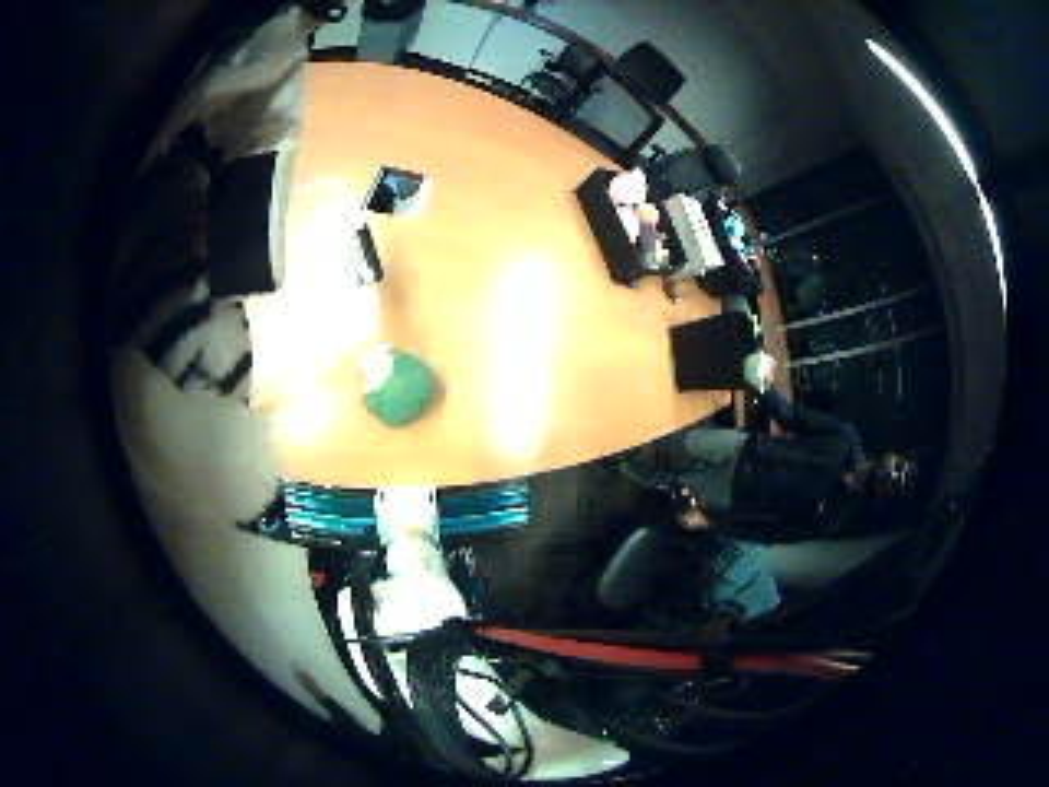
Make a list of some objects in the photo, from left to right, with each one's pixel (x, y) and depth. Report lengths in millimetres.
green round object: [408, 391]; 369 mm
pink object: [631, 188]; 792 mm
black office chair: [693, 172]; 1441 mm
small black box: [709, 352]; 803 mm

